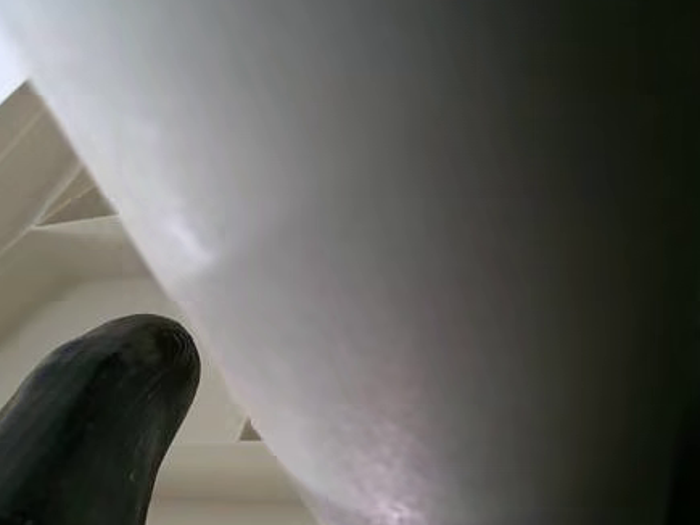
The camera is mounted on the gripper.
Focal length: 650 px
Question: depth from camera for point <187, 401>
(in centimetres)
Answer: 9.0 cm.

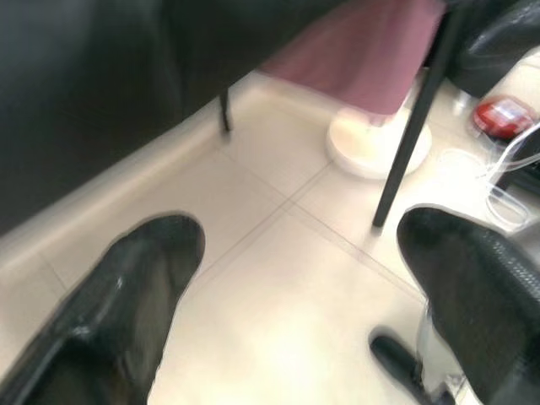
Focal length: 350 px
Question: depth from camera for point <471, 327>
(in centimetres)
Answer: 7.0 cm.

